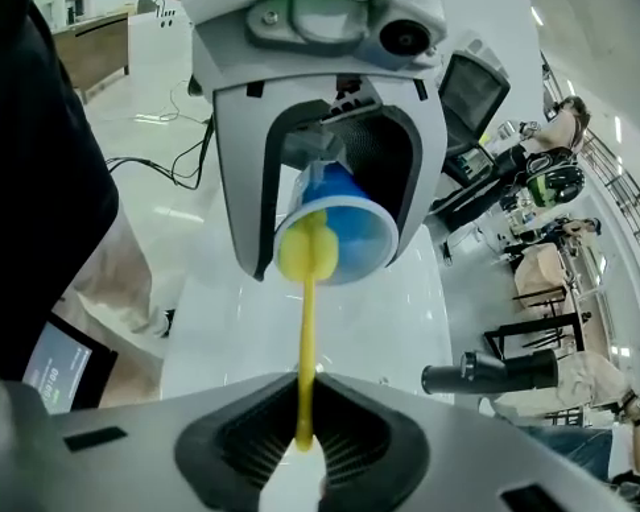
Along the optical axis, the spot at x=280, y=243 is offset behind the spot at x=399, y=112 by 3.1 centimeters.
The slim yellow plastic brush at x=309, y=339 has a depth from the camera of 10.9 centimeters.
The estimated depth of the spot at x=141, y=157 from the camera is 99.0 centimeters.
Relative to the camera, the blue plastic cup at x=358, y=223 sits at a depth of 12.7 centimeters.
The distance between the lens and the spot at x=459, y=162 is 112.5 centimeters.
